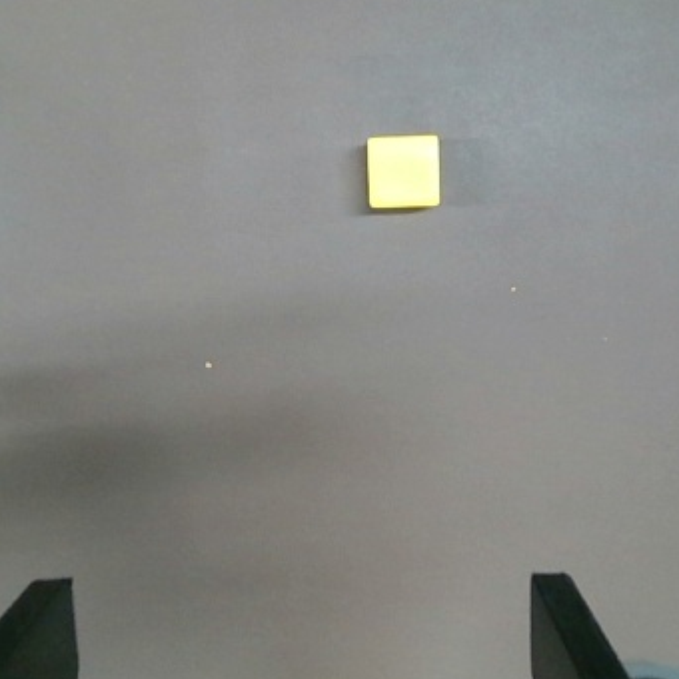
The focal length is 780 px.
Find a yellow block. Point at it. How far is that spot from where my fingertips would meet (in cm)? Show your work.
Where the fingertips would meet: pixel (303, 590), depth: about 16.4 cm
Yellow block: pixel (404, 172), depth: about 54.6 cm
Ahead = object depth - fingertip depth = 54.6 - 16.4 = 38.2 cm
Right of the fingertips: about 4.6 cm
Down from the fingertips: about -15.6 cm
Total distance = sqrt(ahead^2 + right^2 + down^2) = sqrt(38.2^2 + 4.6^2 + (-15.6)^2) = 41.5 cm
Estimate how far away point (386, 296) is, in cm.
60.2
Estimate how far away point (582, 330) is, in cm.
60.2
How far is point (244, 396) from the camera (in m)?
0.616
